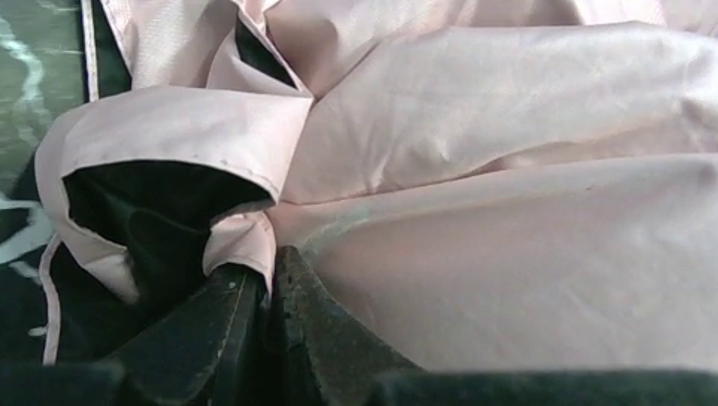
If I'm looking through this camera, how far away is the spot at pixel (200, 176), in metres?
About 0.109 metres.
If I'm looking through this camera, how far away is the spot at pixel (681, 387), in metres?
About 0.036 metres.
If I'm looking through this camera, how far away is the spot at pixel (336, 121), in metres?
About 0.124 metres.
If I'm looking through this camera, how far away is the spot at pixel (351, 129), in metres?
About 0.124 metres.
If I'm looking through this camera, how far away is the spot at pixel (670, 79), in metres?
About 0.126 metres.
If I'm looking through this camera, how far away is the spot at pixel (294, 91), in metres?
About 0.120 metres.
